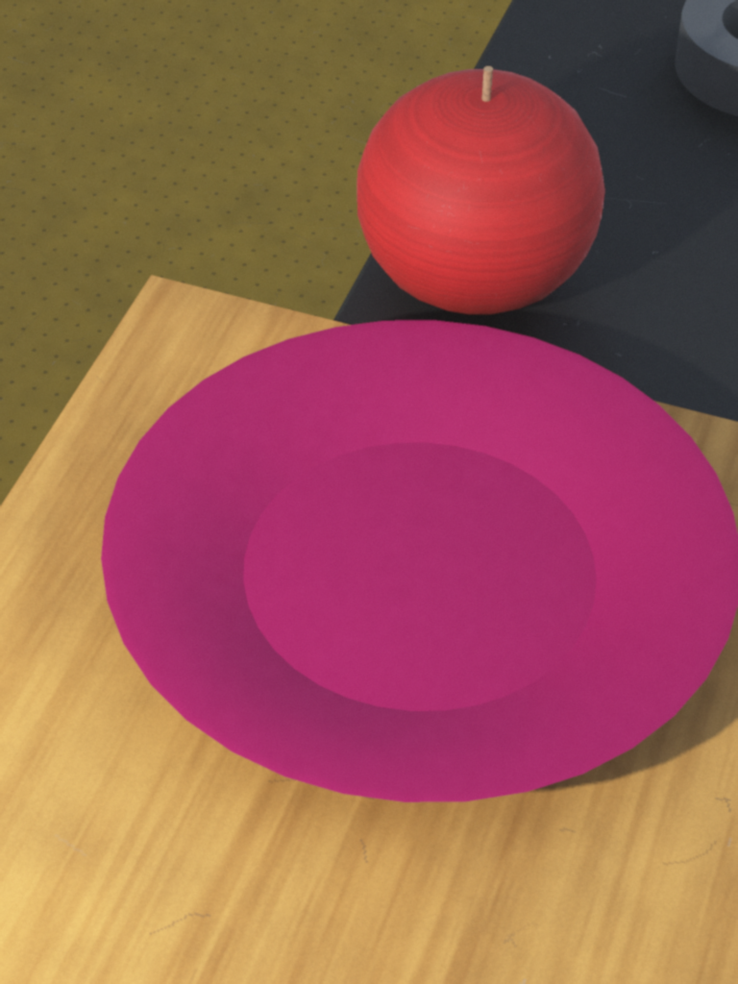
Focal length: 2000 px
<question>Give me the range from the camera to pixel (294, 300).</question>
<answer>About 1.591 m.</answer>
<question>Say whether pixel (137, 86) sits closer to the lens than pixel (269, 598) does. (Y/N)</question>
<answer>N.</answer>
<question>Give an estimate of the distance between pixel (294, 300) and the plate near (421, 561).</question>
<answer>About 1.078 m.</answer>
<question>Compute the depth of the plate near (421, 561) in camera coordinates.</question>
<answer>About 0.529 m.</answer>
<question>Tell me how much more distant pixel (131, 448) is than pixel (190, 871).</question>
<answer>About 0.093 m.</answer>
<question>How far from the camera would you say pixel (440, 652) is?</question>
<answer>About 0.508 m.</answer>
